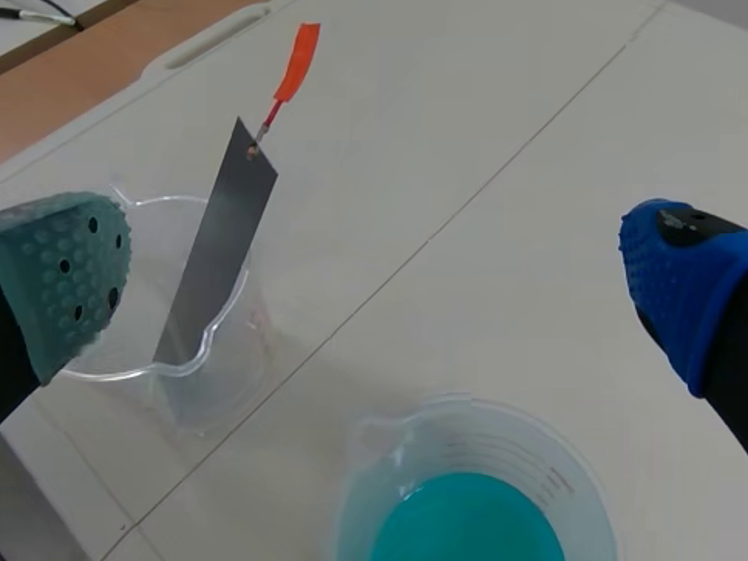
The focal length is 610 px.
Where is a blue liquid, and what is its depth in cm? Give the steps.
Position in the image: (464, 526)
Opposite edges: (382, 526), (549, 526)
Size in the image = 549 - 382 = 167 px
Physical size: about 7.1 cm
Distance from the camera = focal length * physical size / size in the image = 610 * 7.1 / 167 = 25.9 cm
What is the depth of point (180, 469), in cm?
29.3
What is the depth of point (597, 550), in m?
0.211
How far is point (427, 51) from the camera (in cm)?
48.7
